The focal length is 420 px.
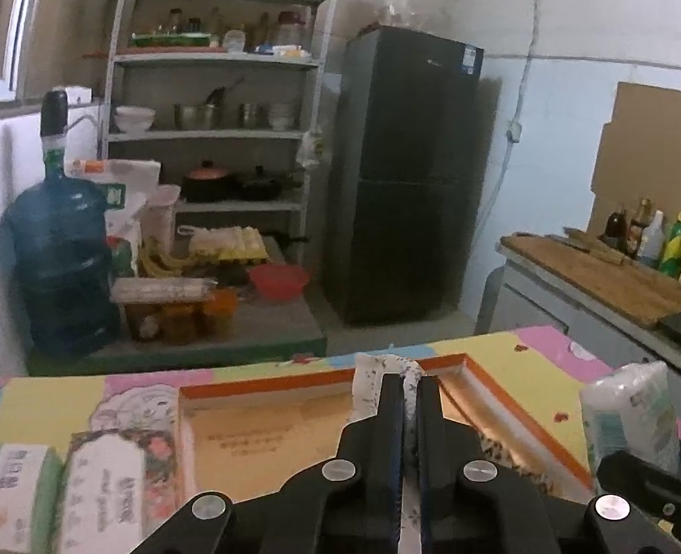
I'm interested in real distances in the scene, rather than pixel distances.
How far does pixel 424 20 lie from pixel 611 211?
1478mm

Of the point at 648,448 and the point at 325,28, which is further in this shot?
the point at 325,28

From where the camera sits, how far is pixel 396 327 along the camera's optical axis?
2207mm

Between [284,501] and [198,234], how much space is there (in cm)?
145.3

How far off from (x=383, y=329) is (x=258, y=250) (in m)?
0.96

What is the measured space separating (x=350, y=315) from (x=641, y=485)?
6.605ft

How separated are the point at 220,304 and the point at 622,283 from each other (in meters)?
1.04

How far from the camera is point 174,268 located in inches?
50.89

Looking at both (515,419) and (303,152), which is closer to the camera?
(515,419)

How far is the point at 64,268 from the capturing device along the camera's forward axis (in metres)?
0.81

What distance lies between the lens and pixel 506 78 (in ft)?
6.06

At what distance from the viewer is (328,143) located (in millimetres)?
2182

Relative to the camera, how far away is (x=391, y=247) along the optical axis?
2040 millimetres

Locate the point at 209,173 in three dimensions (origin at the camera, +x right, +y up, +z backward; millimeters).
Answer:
(-634, 481, -1890)

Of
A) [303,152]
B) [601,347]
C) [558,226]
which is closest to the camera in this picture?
[601,347]

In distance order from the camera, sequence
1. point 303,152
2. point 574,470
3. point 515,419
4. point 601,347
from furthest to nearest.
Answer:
point 303,152, point 601,347, point 515,419, point 574,470

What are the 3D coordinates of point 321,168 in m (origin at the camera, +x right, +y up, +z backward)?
(-0.112, 0.580, -2.208)

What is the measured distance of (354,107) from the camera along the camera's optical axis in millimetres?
1880

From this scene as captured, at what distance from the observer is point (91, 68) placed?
1483mm

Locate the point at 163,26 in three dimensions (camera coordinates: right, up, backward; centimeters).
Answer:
(-94.1, 121.9, -169.5)

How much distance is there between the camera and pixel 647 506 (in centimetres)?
10.6

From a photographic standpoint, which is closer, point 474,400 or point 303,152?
point 474,400

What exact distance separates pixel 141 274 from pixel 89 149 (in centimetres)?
69.3
